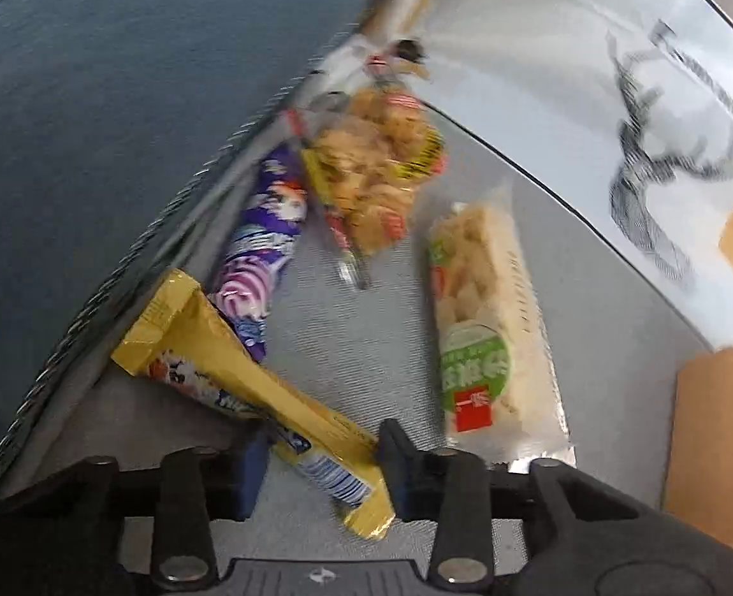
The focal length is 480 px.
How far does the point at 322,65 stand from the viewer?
259 mm

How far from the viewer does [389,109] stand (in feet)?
0.707

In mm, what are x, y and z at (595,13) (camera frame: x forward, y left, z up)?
(324, -205, 248)

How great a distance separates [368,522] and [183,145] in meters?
0.143

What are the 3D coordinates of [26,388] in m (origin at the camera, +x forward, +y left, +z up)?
(0.109, 0.097, -0.025)

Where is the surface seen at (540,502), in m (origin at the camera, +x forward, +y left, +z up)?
(0.078, -0.033, -0.037)

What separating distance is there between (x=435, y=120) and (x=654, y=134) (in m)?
0.227

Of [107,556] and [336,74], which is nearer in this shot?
[107,556]

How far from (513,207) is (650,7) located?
0.260m

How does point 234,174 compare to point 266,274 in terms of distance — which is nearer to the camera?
point 266,274

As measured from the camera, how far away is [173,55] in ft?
0.340

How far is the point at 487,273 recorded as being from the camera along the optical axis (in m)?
0.203

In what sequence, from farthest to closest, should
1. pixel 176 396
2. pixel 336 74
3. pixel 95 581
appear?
pixel 336 74 > pixel 176 396 > pixel 95 581

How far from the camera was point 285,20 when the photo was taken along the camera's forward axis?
0.525 feet

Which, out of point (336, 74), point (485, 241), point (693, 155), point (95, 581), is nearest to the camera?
point (95, 581)

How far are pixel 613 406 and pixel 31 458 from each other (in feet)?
0.976

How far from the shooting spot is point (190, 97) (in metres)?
0.125

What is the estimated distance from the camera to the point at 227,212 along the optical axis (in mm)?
210

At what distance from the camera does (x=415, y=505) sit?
3.83 inches

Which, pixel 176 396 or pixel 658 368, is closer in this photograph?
pixel 176 396

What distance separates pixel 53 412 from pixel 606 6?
47.5 cm

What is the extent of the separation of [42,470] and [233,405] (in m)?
0.075

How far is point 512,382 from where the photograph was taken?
7.11 inches
